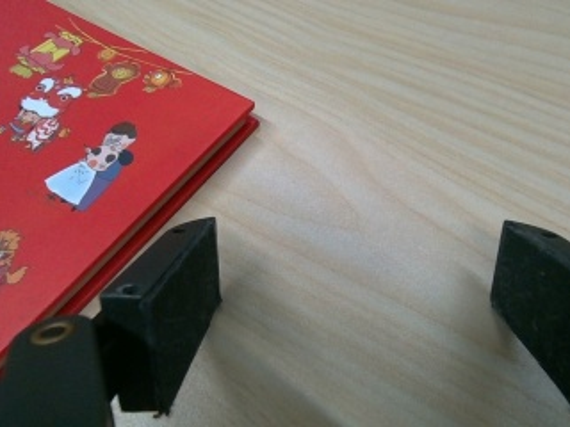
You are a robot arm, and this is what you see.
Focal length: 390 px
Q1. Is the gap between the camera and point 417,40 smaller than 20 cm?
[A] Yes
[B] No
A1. [A]

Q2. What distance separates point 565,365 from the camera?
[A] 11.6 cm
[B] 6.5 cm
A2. [B]

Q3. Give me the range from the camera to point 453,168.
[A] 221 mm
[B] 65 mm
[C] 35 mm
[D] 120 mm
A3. [D]

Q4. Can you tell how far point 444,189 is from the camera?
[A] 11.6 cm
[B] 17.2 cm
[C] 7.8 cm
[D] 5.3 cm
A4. [A]

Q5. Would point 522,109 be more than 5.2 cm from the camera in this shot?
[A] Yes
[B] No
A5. [A]

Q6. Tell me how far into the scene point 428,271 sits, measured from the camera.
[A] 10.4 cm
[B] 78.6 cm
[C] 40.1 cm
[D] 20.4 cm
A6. [A]

